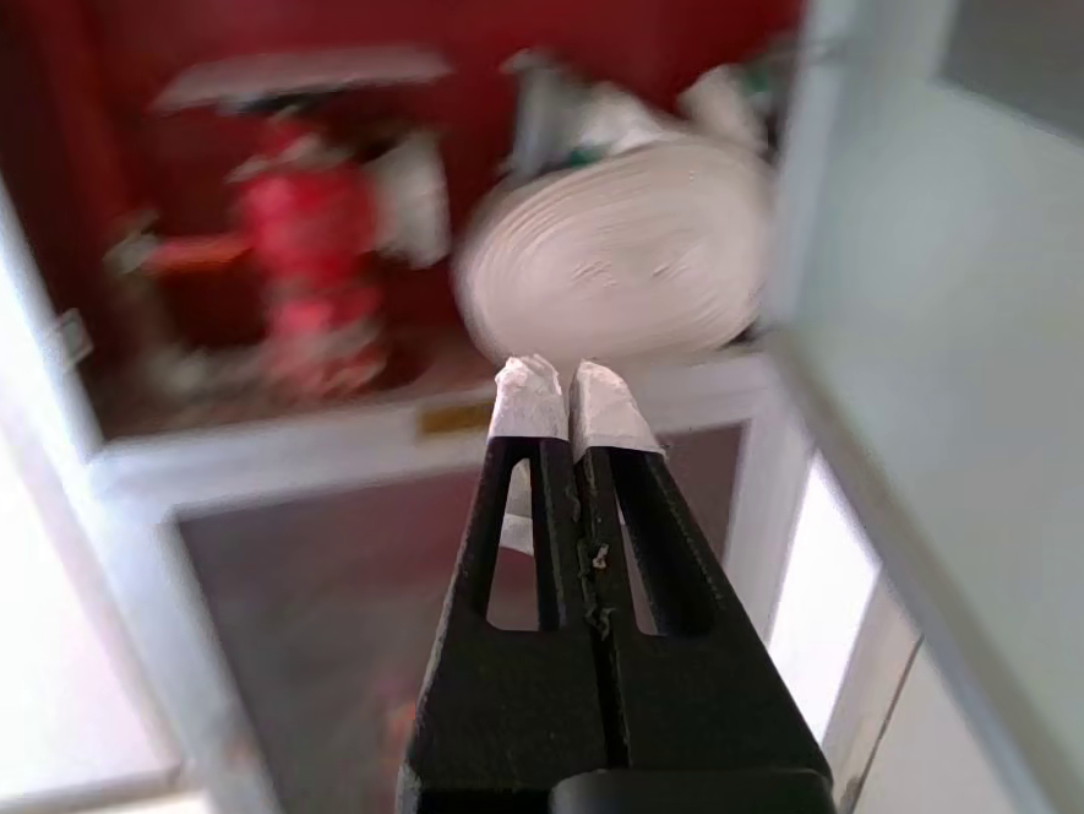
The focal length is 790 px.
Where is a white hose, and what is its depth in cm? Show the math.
Location: (610, 270)
Opposite edges: (458, 272), (767, 235)
Span in pixels = sqrt((767 - 458)**2 + (272 - 235)**2) = 311 px
Actual span ~ 27.7 cm
Depth = focal length * actual span / span in pixels = 790 * 27.7 / 311 = 70.4 cm
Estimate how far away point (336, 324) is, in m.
0.696
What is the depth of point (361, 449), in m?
0.713
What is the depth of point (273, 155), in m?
0.629
